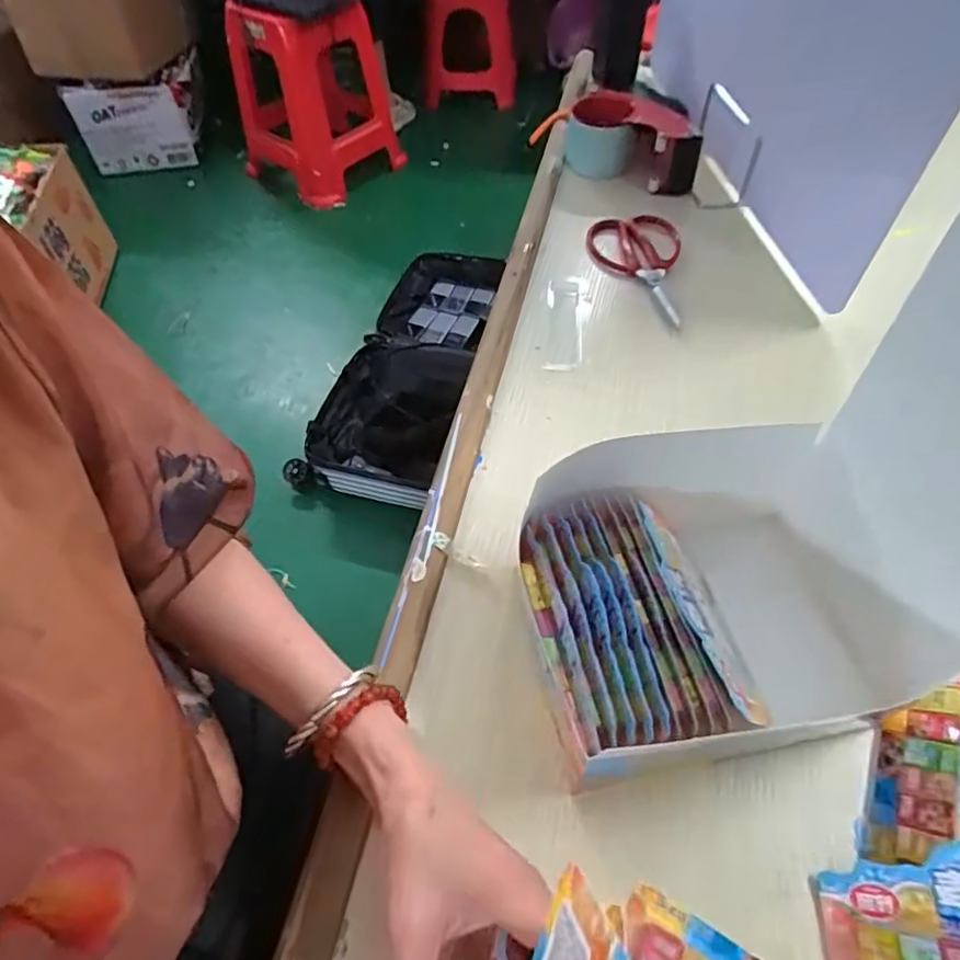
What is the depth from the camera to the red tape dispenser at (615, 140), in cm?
76.3
